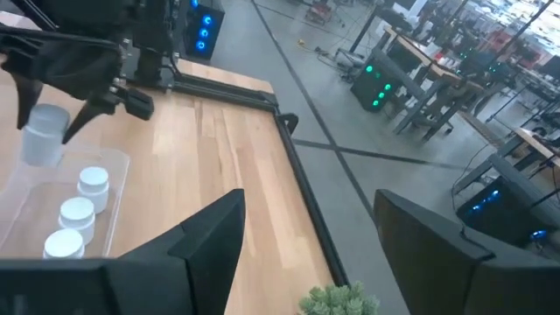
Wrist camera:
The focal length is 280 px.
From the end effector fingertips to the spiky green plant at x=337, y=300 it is 33 centimeters.
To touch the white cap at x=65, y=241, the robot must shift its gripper 27 centimeters to the left, 16 centimeters down and 18 centimeters forward.
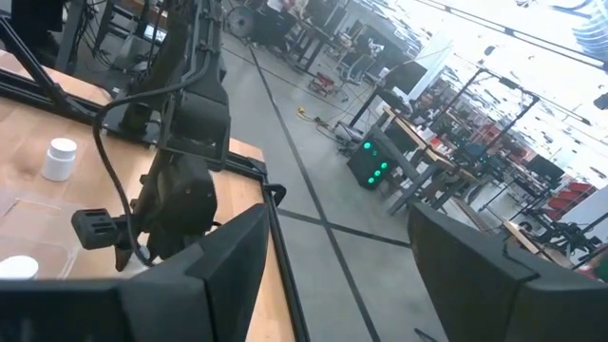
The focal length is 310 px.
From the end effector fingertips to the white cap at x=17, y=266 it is 41 centimeters.
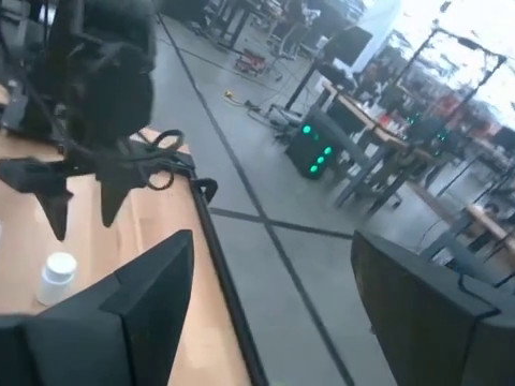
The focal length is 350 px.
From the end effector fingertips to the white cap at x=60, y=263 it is 44 centimeters.
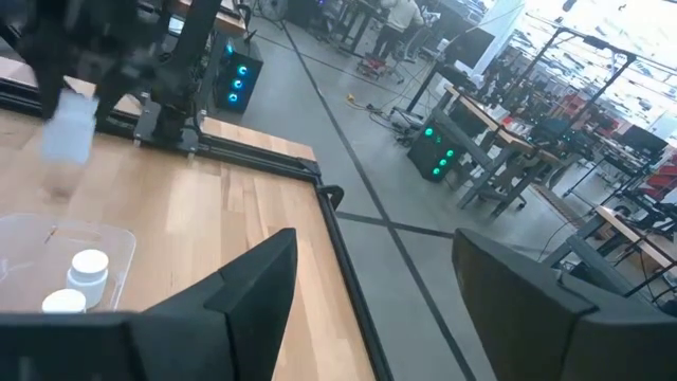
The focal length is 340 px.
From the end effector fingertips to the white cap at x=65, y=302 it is 38 centimeters.
